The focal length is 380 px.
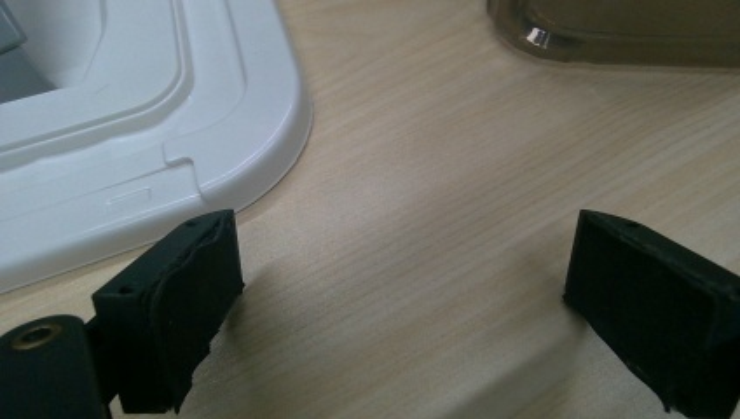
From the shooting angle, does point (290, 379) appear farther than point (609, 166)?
No

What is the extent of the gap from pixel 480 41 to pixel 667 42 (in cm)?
6.8

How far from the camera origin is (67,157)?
11.6cm

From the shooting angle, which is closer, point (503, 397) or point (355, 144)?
point (503, 397)

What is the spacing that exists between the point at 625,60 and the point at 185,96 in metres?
0.157

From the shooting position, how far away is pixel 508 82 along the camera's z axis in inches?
5.34

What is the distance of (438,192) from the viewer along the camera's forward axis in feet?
0.381

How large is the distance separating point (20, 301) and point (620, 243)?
147mm

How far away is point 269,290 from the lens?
103mm

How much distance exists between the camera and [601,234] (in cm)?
7.6

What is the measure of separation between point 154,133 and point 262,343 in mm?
75

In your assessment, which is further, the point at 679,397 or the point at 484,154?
the point at 484,154

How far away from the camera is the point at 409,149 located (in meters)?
0.123

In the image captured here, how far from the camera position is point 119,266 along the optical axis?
4.18 inches

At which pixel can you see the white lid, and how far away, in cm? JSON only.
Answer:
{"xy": [131, 131], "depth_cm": 11.9}

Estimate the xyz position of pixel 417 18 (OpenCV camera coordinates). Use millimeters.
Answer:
(19, -77, 152)

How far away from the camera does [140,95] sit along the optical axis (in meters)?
0.120

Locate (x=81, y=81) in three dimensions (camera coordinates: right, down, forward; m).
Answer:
(-0.095, -0.042, 0.124)
